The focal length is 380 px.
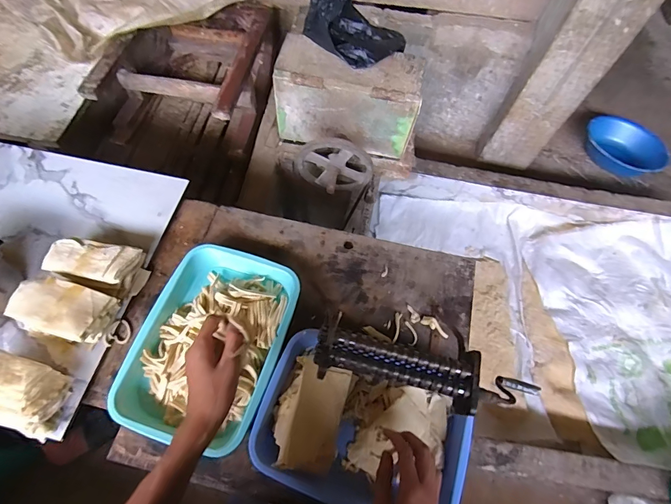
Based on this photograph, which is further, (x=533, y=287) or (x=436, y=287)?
(x=533, y=287)

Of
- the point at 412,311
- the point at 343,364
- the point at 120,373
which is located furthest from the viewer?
the point at 412,311

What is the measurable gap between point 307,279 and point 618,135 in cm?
206.8

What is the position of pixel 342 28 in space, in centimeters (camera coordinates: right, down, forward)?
(1.6, -53.9, 90.5)

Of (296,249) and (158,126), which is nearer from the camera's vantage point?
(296,249)

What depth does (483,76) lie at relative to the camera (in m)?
1.61

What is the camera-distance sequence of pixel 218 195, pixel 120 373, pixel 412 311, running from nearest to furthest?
pixel 120 373
pixel 412 311
pixel 218 195

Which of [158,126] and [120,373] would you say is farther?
[158,126]

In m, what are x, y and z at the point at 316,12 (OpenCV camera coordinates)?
(-0.043, -0.546, 0.857)

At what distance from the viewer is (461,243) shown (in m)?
1.70

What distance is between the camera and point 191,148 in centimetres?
129.2

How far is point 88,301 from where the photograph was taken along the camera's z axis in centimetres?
59.3

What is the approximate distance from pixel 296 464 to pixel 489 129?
1.77m

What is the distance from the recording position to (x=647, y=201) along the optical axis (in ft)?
5.38

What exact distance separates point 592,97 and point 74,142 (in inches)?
98.99

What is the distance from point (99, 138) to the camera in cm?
133.0

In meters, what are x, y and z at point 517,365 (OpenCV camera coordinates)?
(0.708, 0.441, 1.470)

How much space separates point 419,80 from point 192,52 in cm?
102.5

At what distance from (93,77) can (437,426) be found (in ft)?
4.21

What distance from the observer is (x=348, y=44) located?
2.772 feet

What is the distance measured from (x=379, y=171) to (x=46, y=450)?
4.426 ft

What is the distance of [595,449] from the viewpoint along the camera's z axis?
134.4 centimetres

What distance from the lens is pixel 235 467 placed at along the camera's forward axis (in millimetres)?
584
